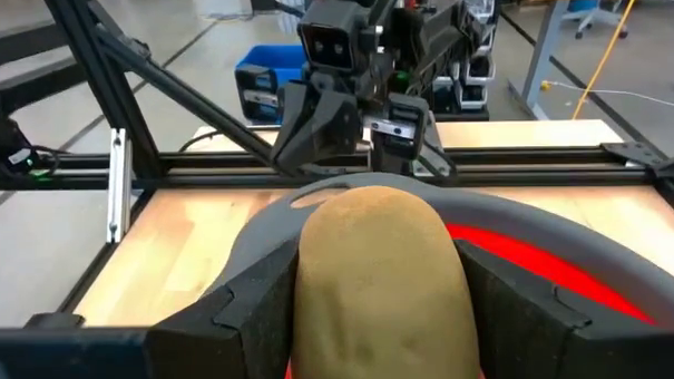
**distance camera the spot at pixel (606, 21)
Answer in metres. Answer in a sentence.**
The spot at pixel (606, 21) appears at a camera distance of 3.582m.

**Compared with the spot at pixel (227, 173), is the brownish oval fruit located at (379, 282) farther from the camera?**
No.

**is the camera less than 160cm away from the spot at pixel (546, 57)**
No.

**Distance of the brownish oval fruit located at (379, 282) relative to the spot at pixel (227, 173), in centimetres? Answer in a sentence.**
The brownish oval fruit located at (379, 282) lies at a distance from the spot at pixel (227, 173) of about 50.8cm.

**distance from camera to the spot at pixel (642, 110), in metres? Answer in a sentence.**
The spot at pixel (642, 110) sits 2.357m from the camera.

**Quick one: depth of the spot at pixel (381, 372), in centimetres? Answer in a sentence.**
The depth of the spot at pixel (381, 372) is 7.8cm.

